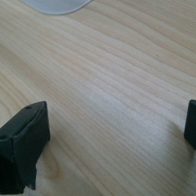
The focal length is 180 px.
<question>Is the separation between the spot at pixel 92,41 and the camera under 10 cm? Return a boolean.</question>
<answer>false</answer>
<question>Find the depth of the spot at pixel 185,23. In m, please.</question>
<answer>The spot at pixel 185,23 sits about 0.148 m away.</answer>
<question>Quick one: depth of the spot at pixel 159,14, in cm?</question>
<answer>The camera is 15.3 cm from the spot at pixel 159,14.</answer>
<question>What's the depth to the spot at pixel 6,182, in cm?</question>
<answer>About 6.1 cm.</answer>
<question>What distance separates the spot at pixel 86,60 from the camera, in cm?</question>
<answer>It's about 13.0 cm away.</answer>
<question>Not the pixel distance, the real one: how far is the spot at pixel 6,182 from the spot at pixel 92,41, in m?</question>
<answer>roughly 0.111 m</answer>
